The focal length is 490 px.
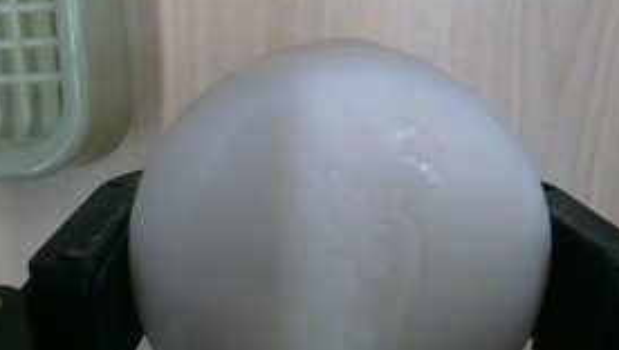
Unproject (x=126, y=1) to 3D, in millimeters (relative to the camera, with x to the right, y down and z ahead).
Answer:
(-57, -54, 147)

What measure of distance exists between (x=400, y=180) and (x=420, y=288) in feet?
0.052

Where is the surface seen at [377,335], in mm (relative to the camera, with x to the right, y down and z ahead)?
(10, 23, 70)

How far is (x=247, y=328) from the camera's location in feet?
0.226

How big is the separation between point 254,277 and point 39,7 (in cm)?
10.8

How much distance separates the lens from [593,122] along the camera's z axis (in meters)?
0.167

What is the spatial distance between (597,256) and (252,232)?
1.95 inches

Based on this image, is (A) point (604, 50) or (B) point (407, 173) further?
(A) point (604, 50)

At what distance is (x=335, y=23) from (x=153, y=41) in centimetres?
5.7

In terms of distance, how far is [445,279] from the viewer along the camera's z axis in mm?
69

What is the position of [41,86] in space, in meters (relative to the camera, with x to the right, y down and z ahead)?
(-0.076, -0.025, 0.133)

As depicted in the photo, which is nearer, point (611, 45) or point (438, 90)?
point (438, 90)

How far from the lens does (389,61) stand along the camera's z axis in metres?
0.071

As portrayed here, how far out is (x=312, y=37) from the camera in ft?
0.503

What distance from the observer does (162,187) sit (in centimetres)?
6.9

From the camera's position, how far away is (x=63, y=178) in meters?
0.155

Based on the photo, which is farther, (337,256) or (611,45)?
(611,45)

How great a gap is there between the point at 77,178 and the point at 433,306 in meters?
0.128

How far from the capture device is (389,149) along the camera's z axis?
6.4cm

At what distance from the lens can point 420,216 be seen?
66 mm

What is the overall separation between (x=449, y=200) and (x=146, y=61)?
11.6cm
